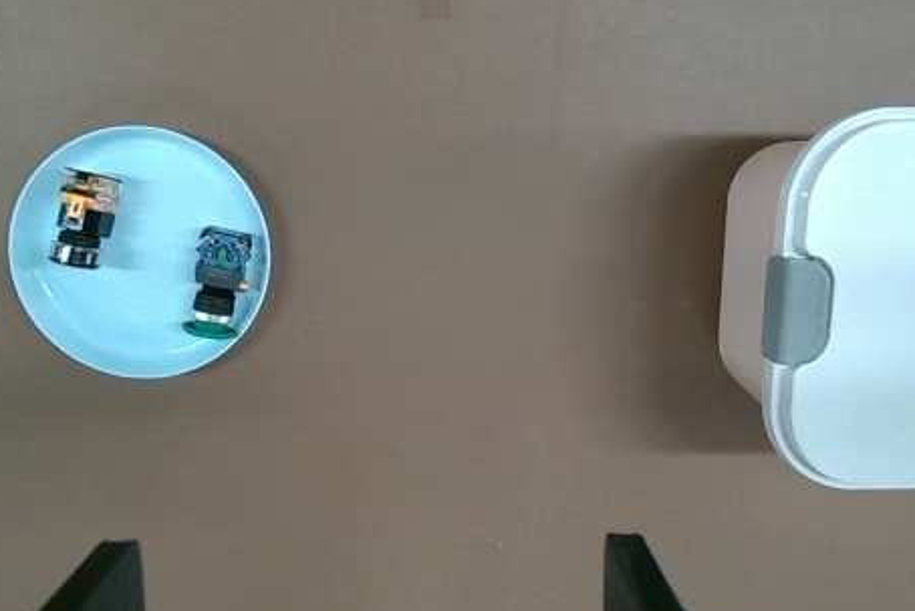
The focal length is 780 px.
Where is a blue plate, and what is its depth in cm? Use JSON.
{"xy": [113, 317], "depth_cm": 58.2}
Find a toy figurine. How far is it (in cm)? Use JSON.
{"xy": [87, 212], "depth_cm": 53.6}
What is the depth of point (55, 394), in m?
0.591
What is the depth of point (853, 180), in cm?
45.1
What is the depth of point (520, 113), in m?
0.583
